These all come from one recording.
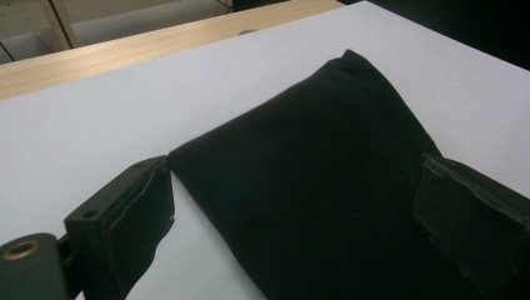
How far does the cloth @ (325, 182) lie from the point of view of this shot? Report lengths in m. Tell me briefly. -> Roughly 0.184 metres from the viewpoint.
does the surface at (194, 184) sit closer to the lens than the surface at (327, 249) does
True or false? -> false
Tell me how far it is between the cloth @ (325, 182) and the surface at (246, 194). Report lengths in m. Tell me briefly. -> It comes to 0.054 metres.
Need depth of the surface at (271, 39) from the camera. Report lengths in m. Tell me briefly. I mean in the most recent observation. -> It's about 0.356 metres away.
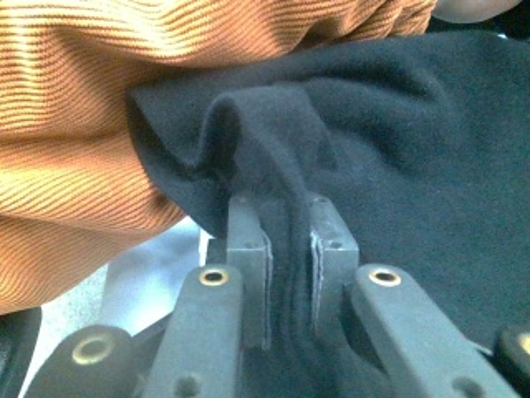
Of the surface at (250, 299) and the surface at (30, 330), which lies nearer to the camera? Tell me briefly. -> The nearer one is the surface at (250, 299).
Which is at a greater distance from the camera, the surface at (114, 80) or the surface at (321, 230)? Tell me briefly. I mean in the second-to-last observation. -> It would be the surface at (114, 80).
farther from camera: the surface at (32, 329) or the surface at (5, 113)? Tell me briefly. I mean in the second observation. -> It would be the surface at (32, 329).
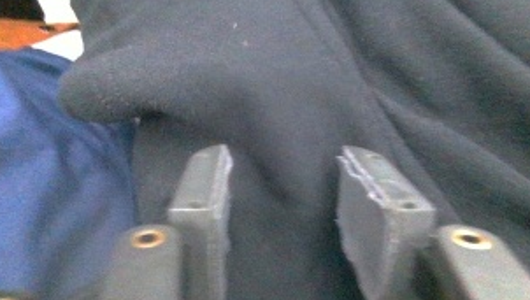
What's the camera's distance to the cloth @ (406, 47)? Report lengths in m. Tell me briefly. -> Maybe 0.151 metres.
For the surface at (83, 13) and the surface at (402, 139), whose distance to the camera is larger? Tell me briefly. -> The surface at (83, 13), it's more distant.
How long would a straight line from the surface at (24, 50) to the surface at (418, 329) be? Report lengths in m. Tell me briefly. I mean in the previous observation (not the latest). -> approx 0.106 metres
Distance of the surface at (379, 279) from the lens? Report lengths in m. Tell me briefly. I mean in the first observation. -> 0.152 metres, roughly.
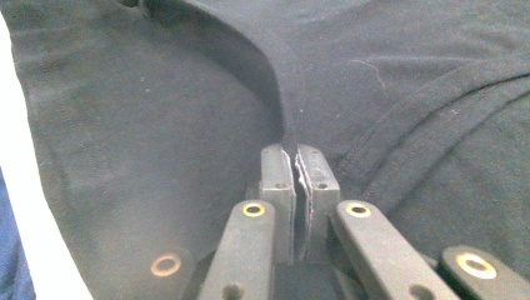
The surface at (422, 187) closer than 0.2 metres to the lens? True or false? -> true
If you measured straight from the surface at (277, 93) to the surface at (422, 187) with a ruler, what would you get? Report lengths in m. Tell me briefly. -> I'd say 0.087 metres.
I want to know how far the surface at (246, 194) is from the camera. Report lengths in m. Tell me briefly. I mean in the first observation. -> About 0.181 metres from the camera.
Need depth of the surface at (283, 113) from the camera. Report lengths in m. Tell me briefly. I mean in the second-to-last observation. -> Estimated at 0.124 metres.
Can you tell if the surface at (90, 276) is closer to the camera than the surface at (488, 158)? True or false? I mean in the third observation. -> false
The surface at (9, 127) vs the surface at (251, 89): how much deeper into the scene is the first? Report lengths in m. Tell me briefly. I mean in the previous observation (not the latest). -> 0.076 metres farther.
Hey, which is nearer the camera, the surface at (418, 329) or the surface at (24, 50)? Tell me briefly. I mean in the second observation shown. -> The surface at (418, 329) is closest.
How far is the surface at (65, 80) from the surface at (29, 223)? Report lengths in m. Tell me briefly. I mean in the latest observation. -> roughly 0.090 metres
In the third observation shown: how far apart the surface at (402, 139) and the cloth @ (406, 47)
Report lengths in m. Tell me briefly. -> Close to 0.039 metres.
